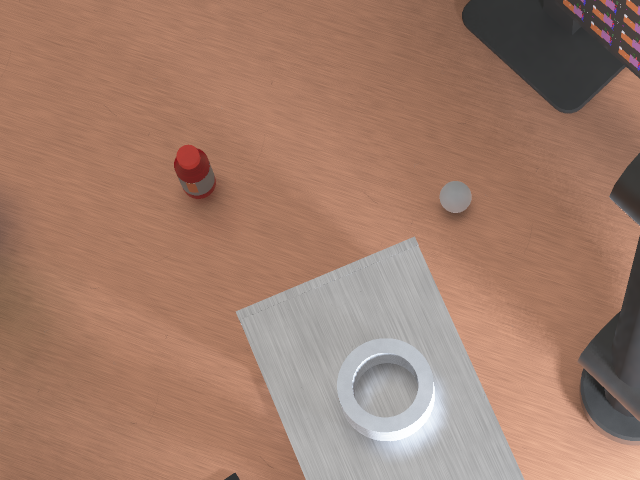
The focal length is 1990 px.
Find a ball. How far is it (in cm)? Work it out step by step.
Pixel: (455, 196)
Endpoints: (440, 197), (471, 197)
Span in the image = 471 - 440 = 31 px
Physical span ~ 4.1 cm
Distance = focal length * physical span / span in the image = 1990 * 4.1 / 31 = 263.2 cm
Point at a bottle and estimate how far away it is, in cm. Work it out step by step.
Pixel: (194, 172)
Endpoints: (178, 178), (210, 165)
Span in the image = sqrt((210 - 178)**2 + (178 - 165)**2) = 35 px
Physical span ~ 4.6 cm
Distance = focal length * physical span / span in the image = 1990 * 4.6 / 35 = 261.5 cm
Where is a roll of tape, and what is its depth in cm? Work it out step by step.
Pixel: (370, 359)
Endpoints: (386, 338), (386, 440)
Span in the image = 440 - 338 = 102 px
Physical span ~ 11.7 cm
Distance = focal length * physical span / span in the image = 1990 * 11.7 / 102 = 228.3 cm
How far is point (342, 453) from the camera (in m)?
2.301
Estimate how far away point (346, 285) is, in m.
2.363
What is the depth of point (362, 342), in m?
2.340
